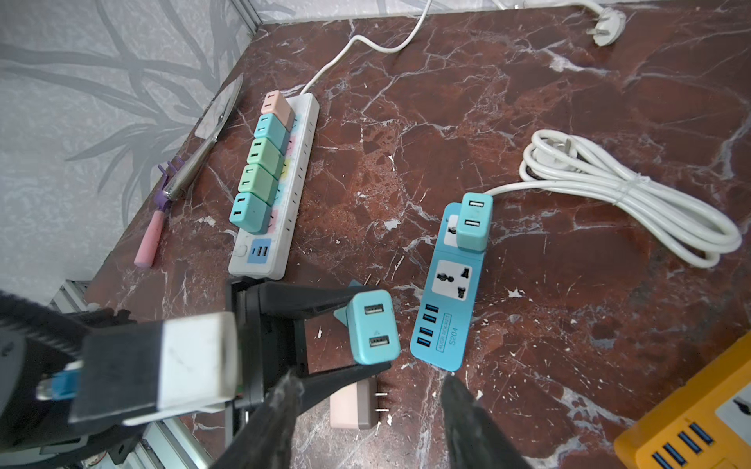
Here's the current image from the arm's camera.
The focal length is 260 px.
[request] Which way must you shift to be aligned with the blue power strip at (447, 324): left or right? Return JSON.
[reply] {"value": "right"}
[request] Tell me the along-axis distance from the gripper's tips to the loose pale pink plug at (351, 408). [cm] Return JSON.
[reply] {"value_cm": 10.1}
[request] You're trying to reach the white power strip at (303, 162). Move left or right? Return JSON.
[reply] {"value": "left"}
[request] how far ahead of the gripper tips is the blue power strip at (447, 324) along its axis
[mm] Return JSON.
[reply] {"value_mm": 132}
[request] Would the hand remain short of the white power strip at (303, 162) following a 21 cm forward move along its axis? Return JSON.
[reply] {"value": true}
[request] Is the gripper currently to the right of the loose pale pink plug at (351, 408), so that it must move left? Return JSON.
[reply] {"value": true}
